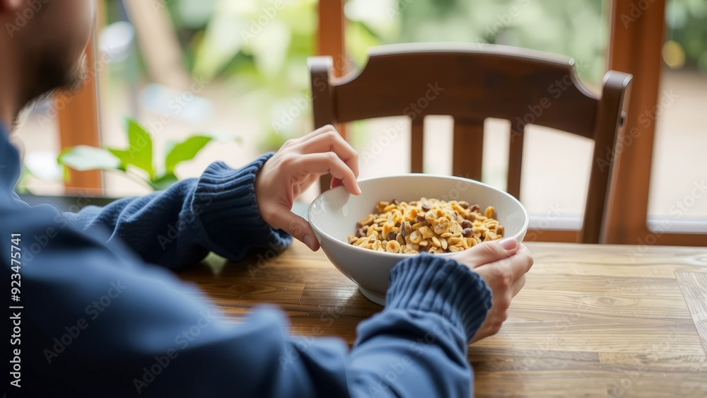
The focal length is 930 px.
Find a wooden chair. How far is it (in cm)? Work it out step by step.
Pixel: (478, 100)
Endpoints: (311, 72), (616, 129)
Span in the image = sqrt((616 - 311)**2 + (129 - 72)**2) = 310 px
Physical span ~ 37.8 cm
Depth = focal length * physical span / span in the image = 930 * 37.8 / 310 = 113.4 cm
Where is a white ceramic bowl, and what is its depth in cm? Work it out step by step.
Pixel: (403, 189)
Endpoints: (318, 240), (513, 197)
Span in the image = sqrt((513 - 318)**2 + (240 - 197)**2) = 200 px
Physical span ~ 20.2 cm
Depth = focal length * physical span / span in the image = 930 * 20.2 / 200 = 93.9 cm
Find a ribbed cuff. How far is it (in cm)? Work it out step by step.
Pixel: (235, 209)
Endpoints: (211, 165), (254, 246)
Span in the image = sqrt((254 - 211)**2 + (246 - 165)**2) = 92 px
Physical span ~ 9.5 cm
Depth = focal length * physical span / span in the image = 930 * 9.5 / 92 = 96.0 cm
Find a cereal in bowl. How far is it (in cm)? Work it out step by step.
Pixel: (425, 226)
Endpoints: (349, 236), (502, 226)
Span in the image = sqrt((502 - 349)**2 + (236 - 226)**2) = 153 px
Physical span ~ 14.7 cm
Depth = focal length * physical span / span in the image = 930 * 14.7 / 153 = 89.4 cm
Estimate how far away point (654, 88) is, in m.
1.490
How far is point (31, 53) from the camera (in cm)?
73.9
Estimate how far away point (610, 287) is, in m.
0.912
